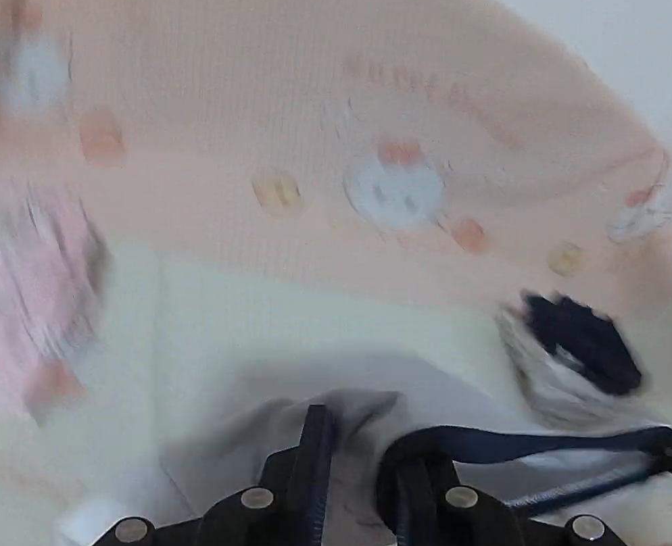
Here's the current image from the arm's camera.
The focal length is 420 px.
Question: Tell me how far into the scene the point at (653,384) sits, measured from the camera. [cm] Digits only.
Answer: 53.1

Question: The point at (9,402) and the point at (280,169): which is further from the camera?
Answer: point at (280,169)

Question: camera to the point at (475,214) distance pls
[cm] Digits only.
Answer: 68.8

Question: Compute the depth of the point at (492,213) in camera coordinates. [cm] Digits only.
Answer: 69.0

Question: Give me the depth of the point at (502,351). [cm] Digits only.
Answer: 57.3

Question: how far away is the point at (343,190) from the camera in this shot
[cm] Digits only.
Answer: 63.3

